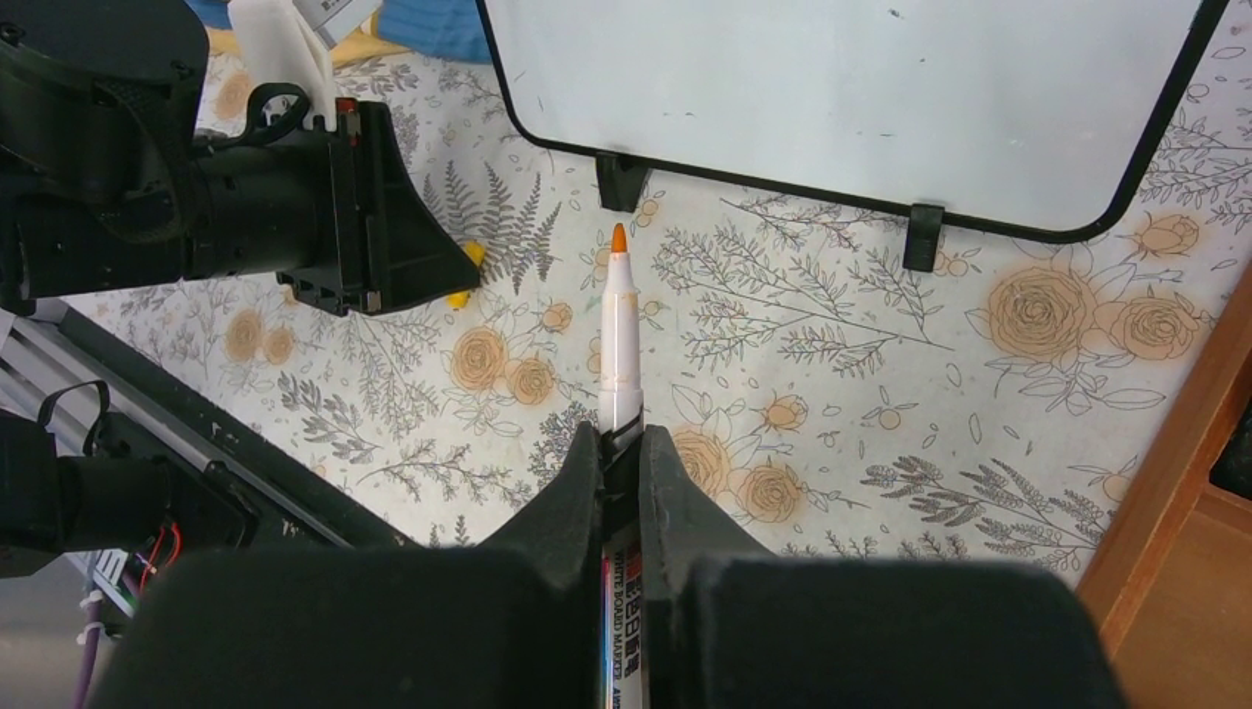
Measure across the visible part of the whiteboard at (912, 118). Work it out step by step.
Real span ≈ 29.4 cm
Opposite edges: (513, 118), (1167, 118)
Span in the image = 1167 - 513 = 654 px
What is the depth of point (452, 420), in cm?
38.1
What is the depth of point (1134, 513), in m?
0.229
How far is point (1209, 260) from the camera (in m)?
0.253
